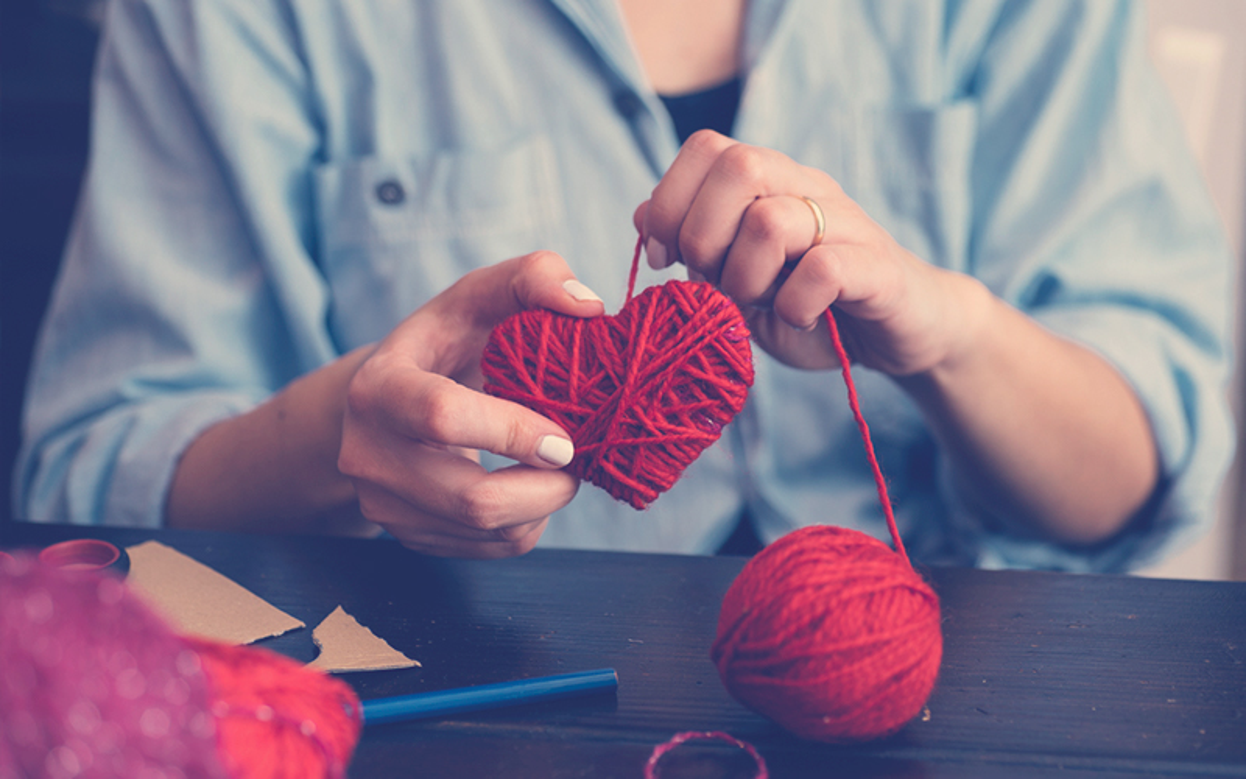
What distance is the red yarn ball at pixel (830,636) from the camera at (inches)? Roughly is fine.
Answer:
12 in
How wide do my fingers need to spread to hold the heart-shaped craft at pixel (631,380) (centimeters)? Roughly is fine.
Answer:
9 cm
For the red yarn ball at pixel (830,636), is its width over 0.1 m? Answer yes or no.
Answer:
no
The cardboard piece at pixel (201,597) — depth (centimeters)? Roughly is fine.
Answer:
39 cm
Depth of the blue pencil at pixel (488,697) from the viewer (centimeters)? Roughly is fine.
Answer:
34 cm
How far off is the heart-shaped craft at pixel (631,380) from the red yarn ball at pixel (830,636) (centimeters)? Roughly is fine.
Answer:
11 cm
